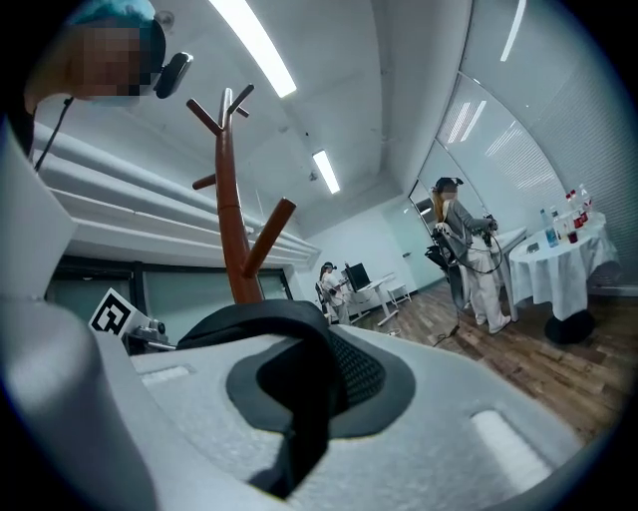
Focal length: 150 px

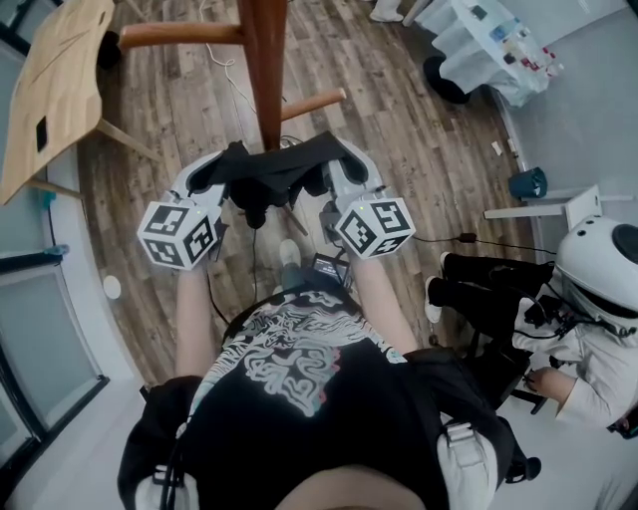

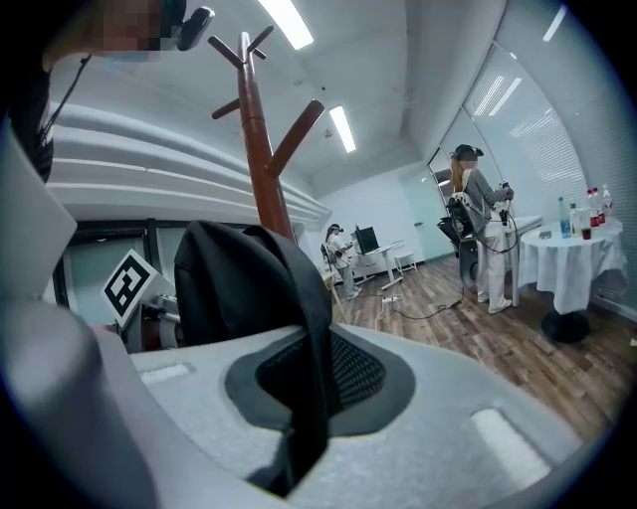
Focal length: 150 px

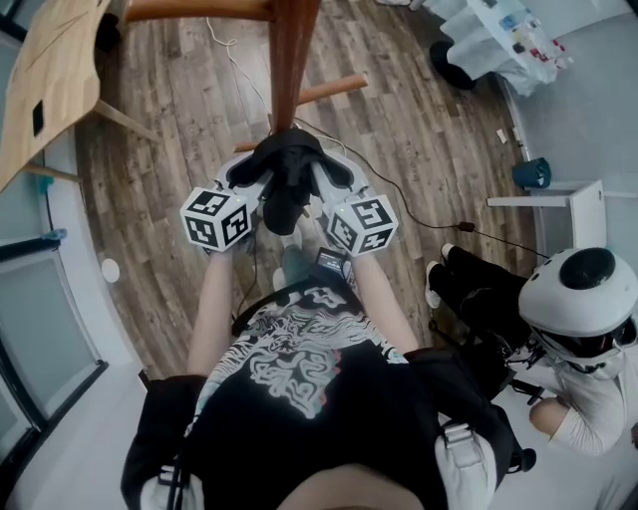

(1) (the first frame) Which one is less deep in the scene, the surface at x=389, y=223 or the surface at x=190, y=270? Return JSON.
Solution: {"value": "surface at x=190, y=270"}
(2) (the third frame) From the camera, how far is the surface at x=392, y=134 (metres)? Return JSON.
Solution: {"value_m": 3.16}
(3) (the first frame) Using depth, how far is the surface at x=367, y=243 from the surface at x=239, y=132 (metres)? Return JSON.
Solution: {"value_m": 3.64}
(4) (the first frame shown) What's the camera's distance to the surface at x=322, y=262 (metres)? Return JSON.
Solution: {"value_m": 4.27}
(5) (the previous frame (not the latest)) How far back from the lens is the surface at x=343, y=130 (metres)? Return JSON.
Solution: {"value_m": 2.11}
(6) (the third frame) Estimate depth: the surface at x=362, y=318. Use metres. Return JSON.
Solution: {"value_m": 2.05}
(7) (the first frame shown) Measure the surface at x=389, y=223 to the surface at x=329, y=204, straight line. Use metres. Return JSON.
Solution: {"value_m": 1.83}
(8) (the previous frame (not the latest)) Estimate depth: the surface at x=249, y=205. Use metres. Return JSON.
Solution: {"value_m": 1.94}
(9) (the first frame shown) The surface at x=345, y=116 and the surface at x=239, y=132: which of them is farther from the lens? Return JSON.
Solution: {"value": "surface at x=345, y=116"}
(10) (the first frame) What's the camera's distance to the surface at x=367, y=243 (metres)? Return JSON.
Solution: {"value_m": 3.93}
